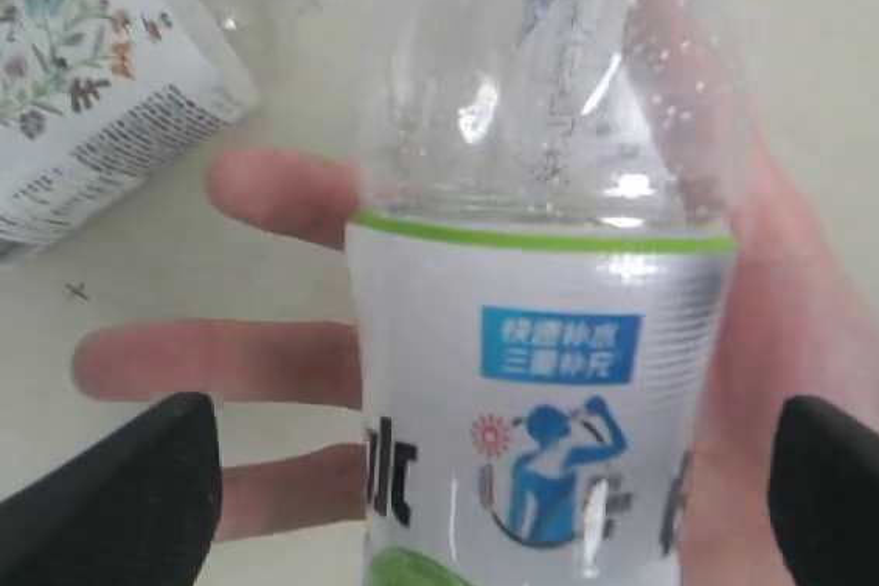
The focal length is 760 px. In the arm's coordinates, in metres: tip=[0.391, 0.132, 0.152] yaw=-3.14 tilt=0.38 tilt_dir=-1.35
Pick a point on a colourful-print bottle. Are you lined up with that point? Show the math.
Colourful-print bottle: pixel (140, 48)
Where the gripper would land: (529, 331)
Offset right in the image ≈ -0.123 m
Offset up in the image ≈ 0.091 m
Image right, in the arm's axes = (cos(yaw), sin(yaw)) = (cos(-3.14), sin(-3.14)) = (-1.000, -0.002)
Image up, in the arm's axes = (-sin(yaw), cos(yaw)) = (0.002, -1.000)
Move = offset right × image right + offset up × image up = -0.123 × (-1.000, -0.002) + 0.091 × (0.002, -1.000) = (0.123, -0.091) m
New position = tip + move = (0.391, 0.132) + (0.123, -0.091) = (0.514, 0.041) m
Distance to move = √(0.123² + (-0.091)²) = 0.153 m
Lined up (within 0.02 m)? 0.153 ≥ 0.02, so no
